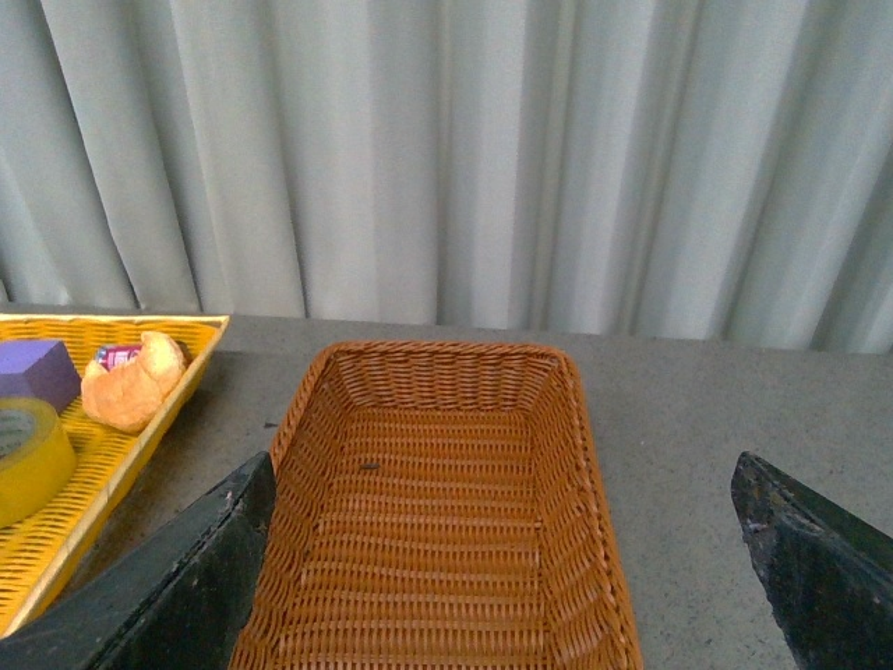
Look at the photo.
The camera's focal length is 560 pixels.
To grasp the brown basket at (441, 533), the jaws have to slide left.
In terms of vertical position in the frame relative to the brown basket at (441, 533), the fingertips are further up.
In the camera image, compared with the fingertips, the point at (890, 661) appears lower.
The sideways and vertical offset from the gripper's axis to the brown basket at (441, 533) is 1.3 cm left and 25.9 cm down.
